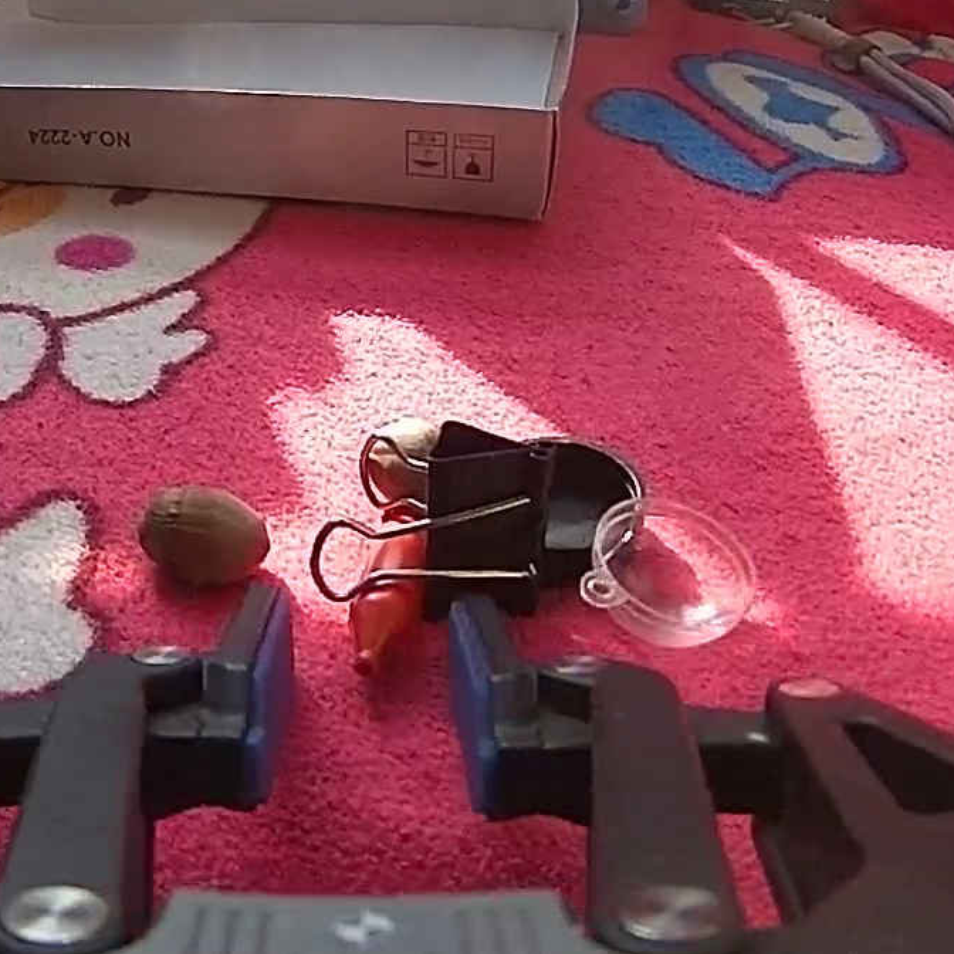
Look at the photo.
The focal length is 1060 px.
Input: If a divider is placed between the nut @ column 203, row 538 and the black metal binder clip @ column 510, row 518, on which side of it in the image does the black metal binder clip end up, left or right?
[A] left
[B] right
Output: [B] right
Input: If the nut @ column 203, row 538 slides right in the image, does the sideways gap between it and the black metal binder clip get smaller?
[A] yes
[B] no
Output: [A] yes
